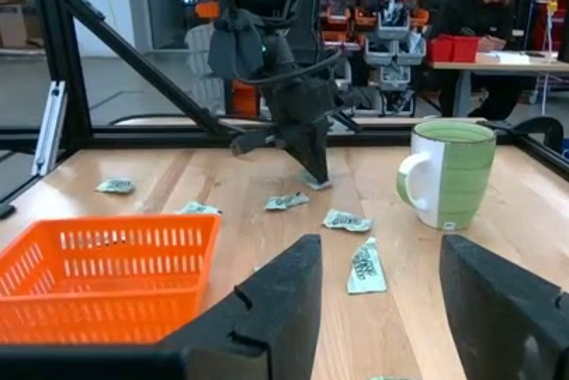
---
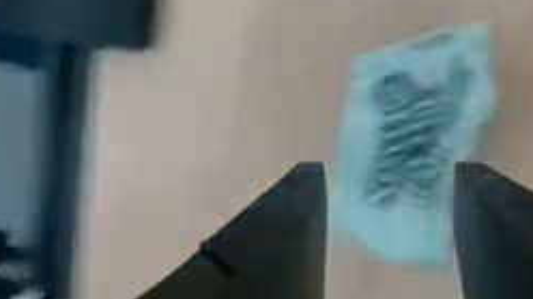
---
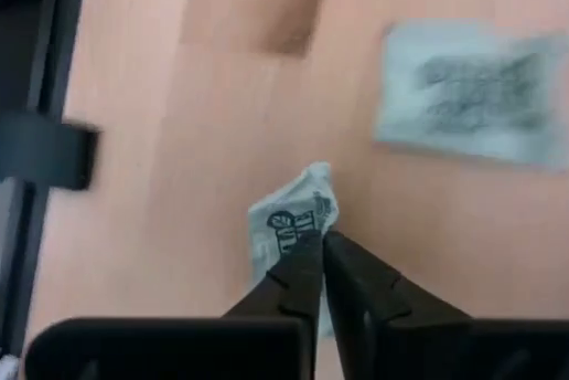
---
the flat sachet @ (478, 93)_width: 48 mm
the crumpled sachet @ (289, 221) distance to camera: 114 mm
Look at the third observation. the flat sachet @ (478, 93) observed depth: 98 mm
